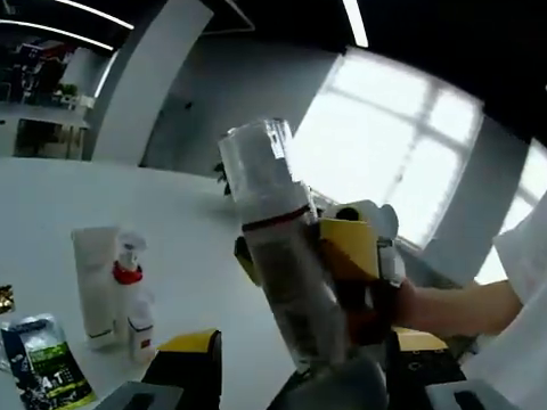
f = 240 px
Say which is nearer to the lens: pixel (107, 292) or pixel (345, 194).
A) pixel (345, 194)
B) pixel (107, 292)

B

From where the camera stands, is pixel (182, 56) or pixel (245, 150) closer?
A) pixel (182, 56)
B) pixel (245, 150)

B

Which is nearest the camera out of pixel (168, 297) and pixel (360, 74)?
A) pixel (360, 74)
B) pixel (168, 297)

B

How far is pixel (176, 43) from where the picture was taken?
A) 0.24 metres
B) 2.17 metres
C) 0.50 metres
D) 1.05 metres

B

